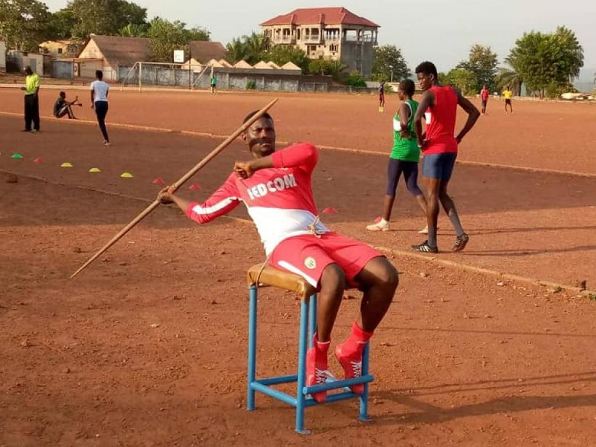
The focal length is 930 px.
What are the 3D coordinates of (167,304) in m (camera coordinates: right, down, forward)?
(-1.03, 0.64, 7.30)

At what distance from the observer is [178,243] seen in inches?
388

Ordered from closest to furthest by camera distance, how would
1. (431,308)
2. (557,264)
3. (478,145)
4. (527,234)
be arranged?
(431,308), (557,264), (527,234), (478,145)

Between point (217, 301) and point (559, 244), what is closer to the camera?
point (217, 301)

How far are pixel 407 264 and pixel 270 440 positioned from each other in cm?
465

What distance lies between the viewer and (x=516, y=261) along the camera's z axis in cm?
931

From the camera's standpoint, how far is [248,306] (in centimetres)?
742

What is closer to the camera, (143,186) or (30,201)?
(30,201)

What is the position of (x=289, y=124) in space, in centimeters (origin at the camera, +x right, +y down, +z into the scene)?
(-29, -335, 3151)

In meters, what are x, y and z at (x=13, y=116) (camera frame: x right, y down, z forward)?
(-9.42, -3.54, 30.62)

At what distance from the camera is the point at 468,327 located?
6.89 meters

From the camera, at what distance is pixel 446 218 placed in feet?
39.6

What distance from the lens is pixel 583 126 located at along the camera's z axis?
38.7 metres

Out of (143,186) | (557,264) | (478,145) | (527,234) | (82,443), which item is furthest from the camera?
(478,145)

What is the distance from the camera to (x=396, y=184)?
1078 centimetres

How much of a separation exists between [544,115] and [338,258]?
157 ft

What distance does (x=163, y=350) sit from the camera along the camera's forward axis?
6103mm

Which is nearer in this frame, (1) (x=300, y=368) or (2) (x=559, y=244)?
(1) (x=300, y=368)

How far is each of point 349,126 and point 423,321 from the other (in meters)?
26.1

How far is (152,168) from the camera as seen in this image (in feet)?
55.3

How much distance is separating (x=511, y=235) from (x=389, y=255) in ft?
6.86

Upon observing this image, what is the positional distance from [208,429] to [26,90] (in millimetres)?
20474

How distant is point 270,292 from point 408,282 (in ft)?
4.34
